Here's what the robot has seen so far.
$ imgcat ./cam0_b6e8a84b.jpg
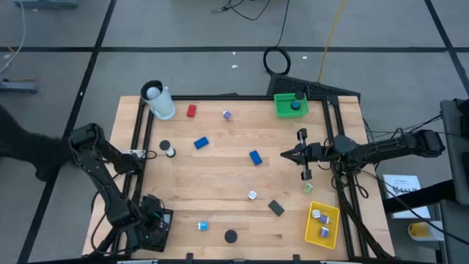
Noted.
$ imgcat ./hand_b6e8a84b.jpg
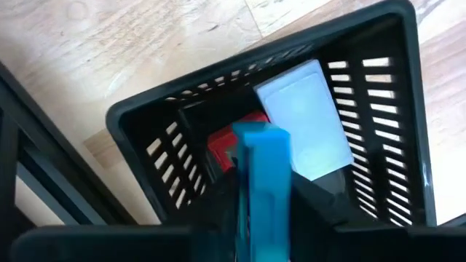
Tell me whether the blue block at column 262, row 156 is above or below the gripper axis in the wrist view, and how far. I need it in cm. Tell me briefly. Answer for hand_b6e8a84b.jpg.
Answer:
Looks like 2.2 cm up.
